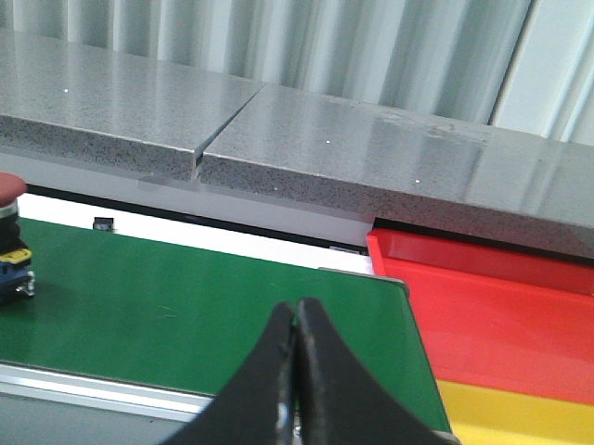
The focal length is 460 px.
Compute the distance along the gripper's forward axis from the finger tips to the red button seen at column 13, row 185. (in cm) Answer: 14.6 cm
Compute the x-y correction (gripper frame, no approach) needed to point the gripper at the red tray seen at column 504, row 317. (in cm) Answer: 21.7 cm right, 20.6 cm down
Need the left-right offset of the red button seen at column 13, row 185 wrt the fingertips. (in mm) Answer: 161 mm left
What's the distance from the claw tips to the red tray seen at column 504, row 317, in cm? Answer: 44.0 cm
